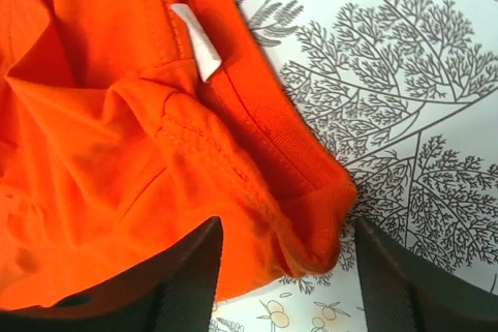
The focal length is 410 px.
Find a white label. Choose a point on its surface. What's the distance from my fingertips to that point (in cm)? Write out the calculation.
Where the fingertips would meet: pixel (287, 225), depth ≈ 14.9 cm
White label: pixel (207, 59), depth ≈ 16.3 cm
Forward = object depth - fingertip depth = 16.3 - 14.9 = 1.4 cm
Right of the fingertips ≈ -3.3 cm
Down from the fingertips ≈ -6.5 cm
Total distance = √(forward² + right² + down²) = √(1.4² + (-3.3)² + (-6.5)²) = 7.4 cm
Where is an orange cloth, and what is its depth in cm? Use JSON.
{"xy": [109, 152], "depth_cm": 18.9}
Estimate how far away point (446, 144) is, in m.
0.132
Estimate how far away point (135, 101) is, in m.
0.165
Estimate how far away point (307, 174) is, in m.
0.159
